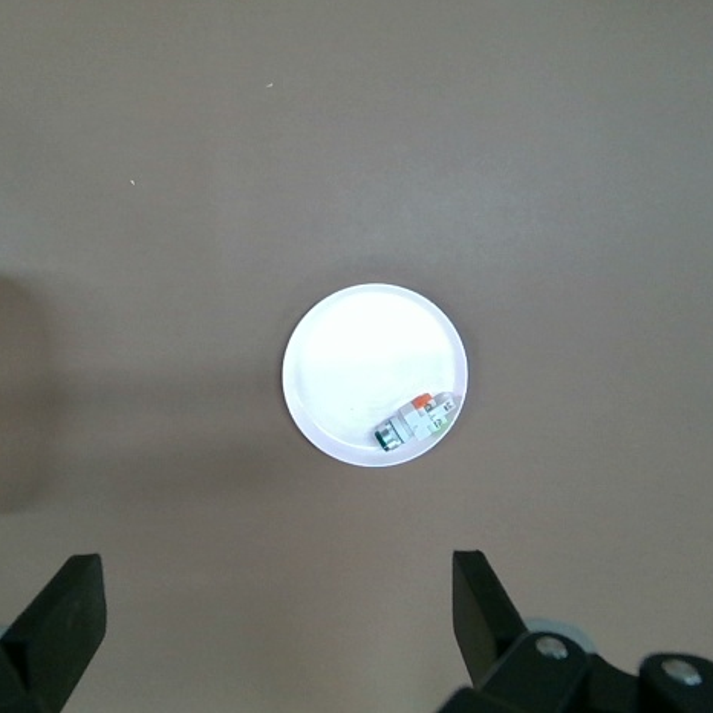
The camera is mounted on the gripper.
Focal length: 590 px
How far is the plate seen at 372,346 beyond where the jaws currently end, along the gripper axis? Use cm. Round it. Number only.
44

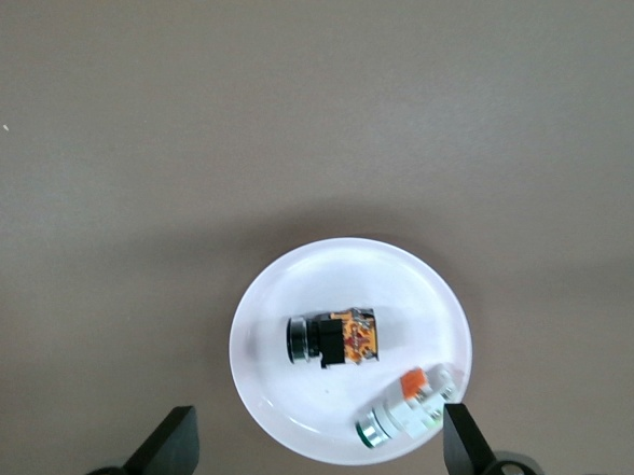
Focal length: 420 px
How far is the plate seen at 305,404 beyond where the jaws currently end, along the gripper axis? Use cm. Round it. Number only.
17

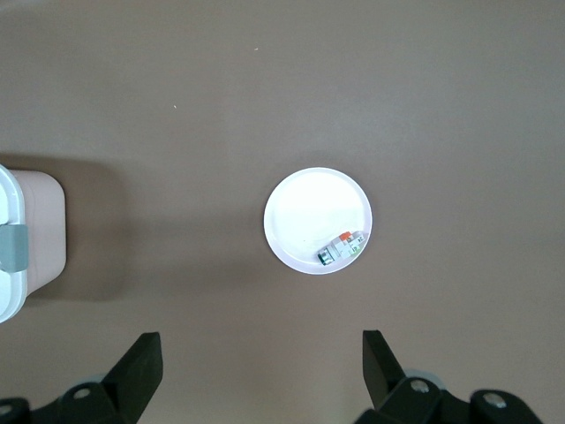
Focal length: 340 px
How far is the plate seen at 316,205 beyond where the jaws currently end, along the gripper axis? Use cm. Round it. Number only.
43

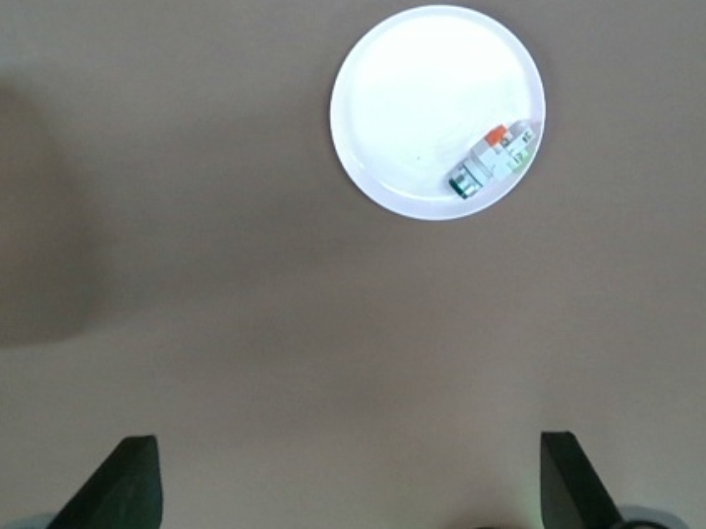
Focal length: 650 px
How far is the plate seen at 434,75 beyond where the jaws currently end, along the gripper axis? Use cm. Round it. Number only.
41

